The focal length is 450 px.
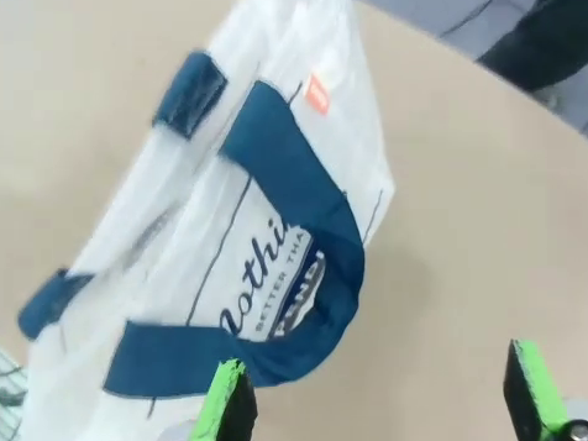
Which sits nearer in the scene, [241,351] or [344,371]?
[241,351]

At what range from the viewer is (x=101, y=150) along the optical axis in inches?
19.62

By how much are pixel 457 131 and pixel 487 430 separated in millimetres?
341

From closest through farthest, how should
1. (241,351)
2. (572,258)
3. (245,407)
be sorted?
1. (245,407)
2. (241,351)
3. (572,258)

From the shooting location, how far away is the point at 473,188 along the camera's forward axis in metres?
0.46

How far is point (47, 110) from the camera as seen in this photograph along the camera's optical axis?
508 mm

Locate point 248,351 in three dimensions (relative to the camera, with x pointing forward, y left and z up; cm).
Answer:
(28.7, 3.1, -8.6)

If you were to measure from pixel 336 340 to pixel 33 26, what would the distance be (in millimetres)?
577

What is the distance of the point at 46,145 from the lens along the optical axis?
19.84 inches

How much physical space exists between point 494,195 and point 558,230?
0.09 metres

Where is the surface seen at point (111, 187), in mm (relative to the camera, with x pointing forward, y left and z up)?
(494, 212, 41)

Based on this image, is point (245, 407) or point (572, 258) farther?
point (572, 258)

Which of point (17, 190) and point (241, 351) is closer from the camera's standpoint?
point (241, 351)

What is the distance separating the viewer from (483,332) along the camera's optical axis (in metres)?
0.45

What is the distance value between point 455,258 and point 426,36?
0.26 meters

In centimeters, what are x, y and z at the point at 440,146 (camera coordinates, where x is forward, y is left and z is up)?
(46.9, -15.8, 8.3)

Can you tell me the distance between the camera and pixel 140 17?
51.0 cm

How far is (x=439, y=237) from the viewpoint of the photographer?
1.512ft

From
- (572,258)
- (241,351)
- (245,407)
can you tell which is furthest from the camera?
(572,258)

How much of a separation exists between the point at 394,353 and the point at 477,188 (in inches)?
7.94

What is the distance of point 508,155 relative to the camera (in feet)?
1.51

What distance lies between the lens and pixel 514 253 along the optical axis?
0.45m

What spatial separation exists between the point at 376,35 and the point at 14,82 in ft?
1.57
